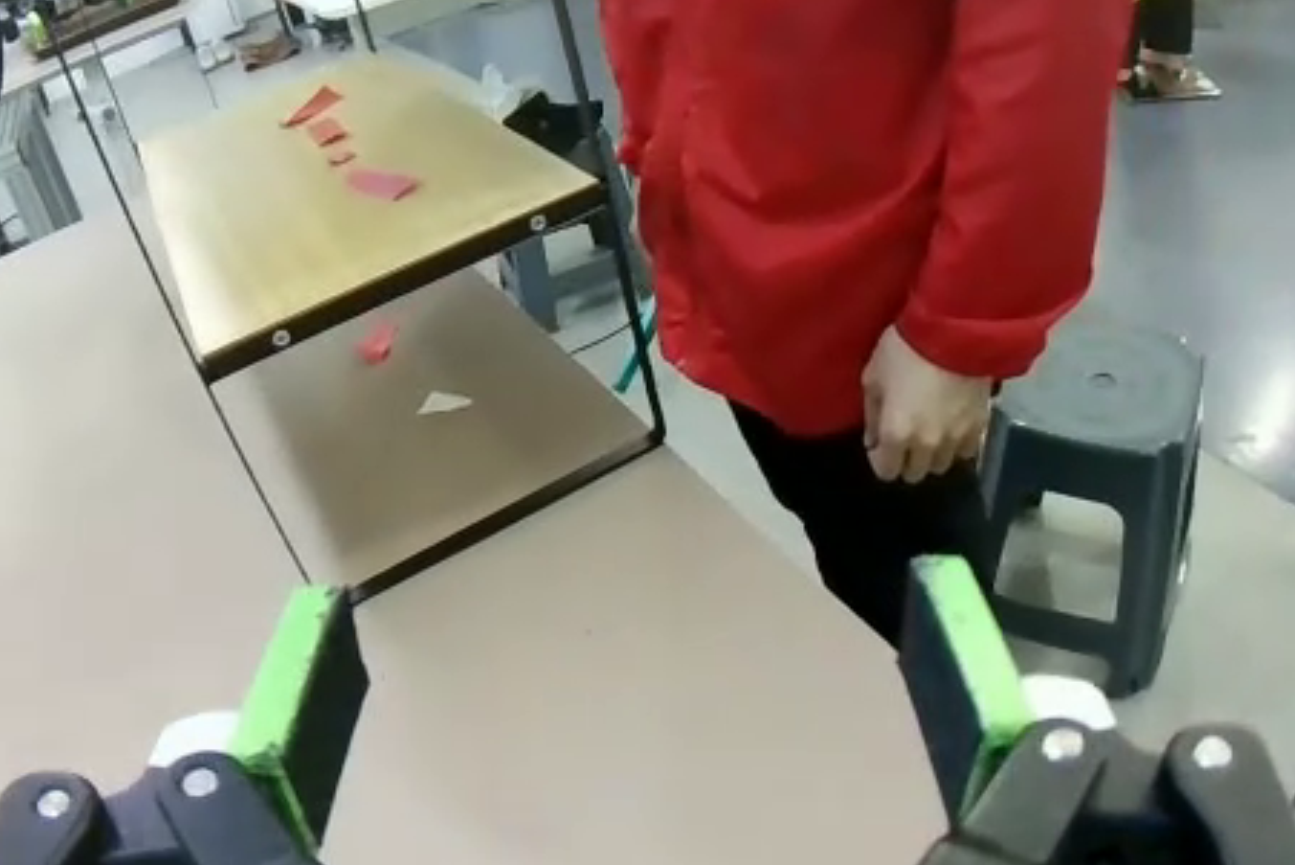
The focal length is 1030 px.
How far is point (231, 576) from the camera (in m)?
0.54
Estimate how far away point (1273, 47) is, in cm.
268.7
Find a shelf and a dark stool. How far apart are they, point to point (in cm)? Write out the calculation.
Shelf: at (288, 239), depth ≈ 50.8 cm
Dark stool: at (1092, 418), depth ≈ 107.5 cm
Offset in the image plane ≈ 74.4 cm
Depth offset = 107.5 − 50.8 = 56.7 cm
Straight-line distance = √(offset in the image plane² + depth offset²) = √(74.4² + 56.7²) = 93.5 cm
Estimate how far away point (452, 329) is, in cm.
72.4
